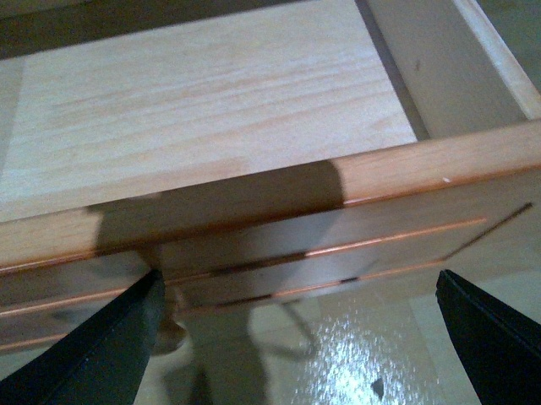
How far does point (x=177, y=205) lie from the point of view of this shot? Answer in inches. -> I'd say 3.4 in.
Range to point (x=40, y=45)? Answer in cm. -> Estimated at 28.1 cm.
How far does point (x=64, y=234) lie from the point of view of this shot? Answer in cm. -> Somewhere near 8.4 cm.
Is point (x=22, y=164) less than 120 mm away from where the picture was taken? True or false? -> false
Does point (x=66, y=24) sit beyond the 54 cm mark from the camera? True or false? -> false
